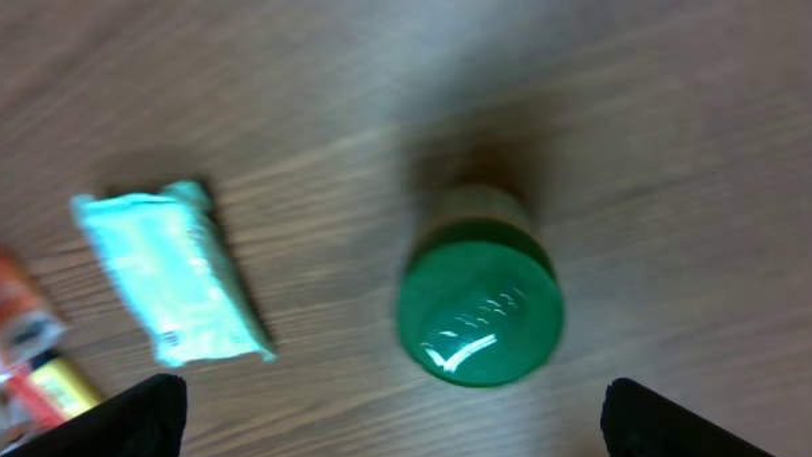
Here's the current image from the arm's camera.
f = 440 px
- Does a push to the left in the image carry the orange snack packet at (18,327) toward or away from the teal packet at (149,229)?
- Away from
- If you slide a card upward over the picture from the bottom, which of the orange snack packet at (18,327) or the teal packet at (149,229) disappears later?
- The teal packet
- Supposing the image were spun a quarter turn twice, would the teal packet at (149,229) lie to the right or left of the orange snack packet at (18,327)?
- Left
